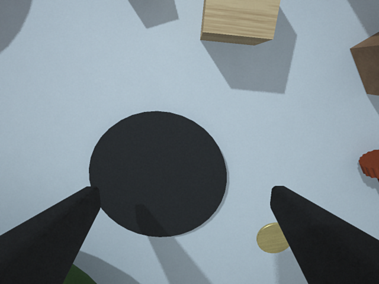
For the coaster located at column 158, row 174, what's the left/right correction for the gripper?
0.02 m left
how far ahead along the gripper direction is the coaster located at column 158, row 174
roughly 0.03 m
